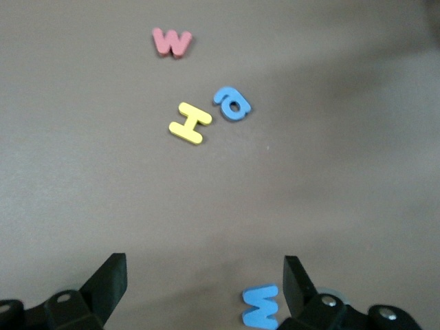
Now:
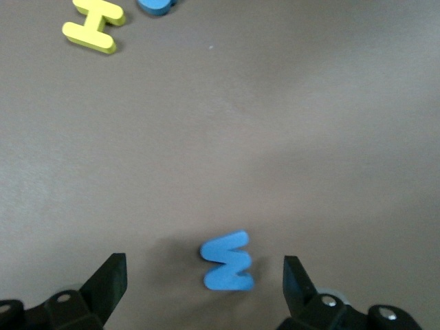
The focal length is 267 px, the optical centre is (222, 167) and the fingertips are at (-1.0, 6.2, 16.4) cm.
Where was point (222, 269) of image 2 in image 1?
[256, 311]
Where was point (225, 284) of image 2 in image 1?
[257, 323]
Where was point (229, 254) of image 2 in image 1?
[263, 301]
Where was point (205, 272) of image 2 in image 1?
[243, 311]
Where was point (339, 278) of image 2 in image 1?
out of view
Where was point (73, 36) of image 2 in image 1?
[175, 132]
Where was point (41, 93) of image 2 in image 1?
[145, 166]
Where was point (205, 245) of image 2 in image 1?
[246, 291]
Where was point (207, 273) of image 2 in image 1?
[245, 313]
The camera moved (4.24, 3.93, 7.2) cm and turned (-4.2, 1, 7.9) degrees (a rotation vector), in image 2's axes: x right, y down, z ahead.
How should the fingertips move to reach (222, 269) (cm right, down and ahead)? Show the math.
Match in image 1: (256, 311)
Lens distortion: small
Without the rotation = (256, 311) rotated by (4.2, -1, -7.9) degrees = (268, 281)
Shift in x = 268 - 222 = 46 px
Pixels from centre = 268 - 222 = 46 px
Depth = (focal length * move right - pixels from centre * move ahead) / shift = (267 * 4.24 - 46 * 7.2) / 46 = (1132.08 - 331.2) / 46 = 800.88 / 46 = 17.4 cm
Right of the camera = (x - centre x) * depth / focal length = (222 - 222) * 17.4 / 267 = 0.0 cm
Down from the camera = (y - centre y) * depth / focal length = (269 - 167) * 17.4 / 267 = 6.6 cm
From the fingertips = (right, down, depth) - fingertips = (0.0, 6.6, 17.4) - (-1.0, 6.2, 16.4) = (1.0, 0.4, 1.0) cm
If I closed now, would that point be between the fingertips? maybe
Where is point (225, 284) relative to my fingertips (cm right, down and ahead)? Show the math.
Match in image 1: (257, 323)
Lens distortion: small
Without the rotation = (257, 323) rotated by (4.2, -1, -7.9) degrees = (270, 292)
Shift in x = 270 - 225 = 45 px
Pixels from centre = 270 - 222 = 48 px
Depth = (focal length * move right - pixels from centre * move ahead) / shift = (267 * 4.24 - 48 * 7.2) / 45 = (1132.08 - 345.6) / 45 = 786.48 / 45 = 17.5 cm
Right of the camera = (x - centre x) * depth / focal length = (225 - 222) * 17.5 / 267 = 0.2 cm
Down from the camera = (y - centre y) * depth / focal length = (284 - 167) * 17.5 / 267 = 7.7 cm
From the fingertips = (right, down, depth) - fingertips = (0.2, 7.7, 17.5) - (-1.0, 6.2, 16.4) = (1.2, 1.5, 1.1) cm
If I closed now, would that point be between the fingertips? maybe
